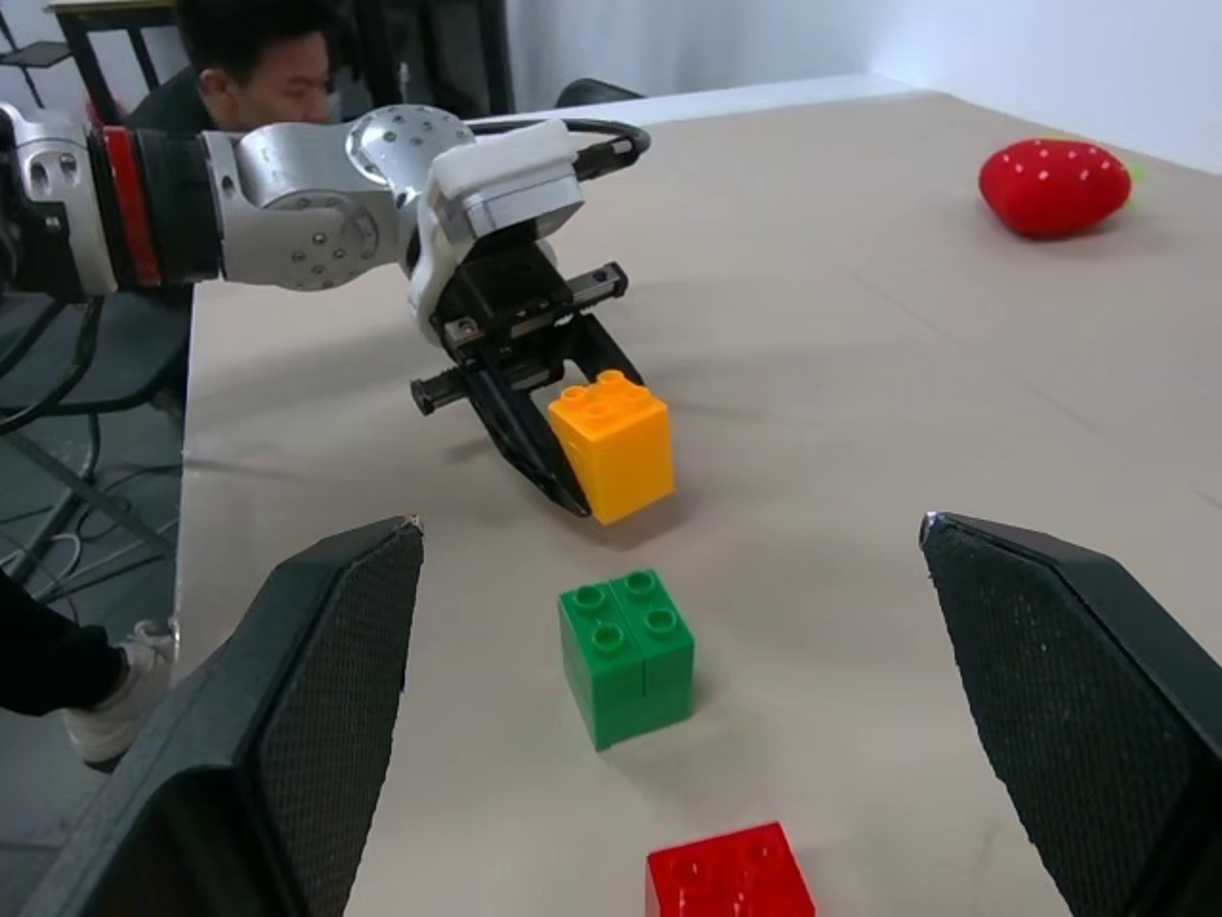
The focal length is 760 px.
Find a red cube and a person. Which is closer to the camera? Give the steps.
Red cube: pixel (732, 879), depth ≈ 14.8 cm
Person: pixel (247, 48), depth ≈ 83.9 cm
Depths: 14.8 < 83.9
Answer: red cube
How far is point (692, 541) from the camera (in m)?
0.27
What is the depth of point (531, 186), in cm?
24.5
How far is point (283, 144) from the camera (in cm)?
29.4
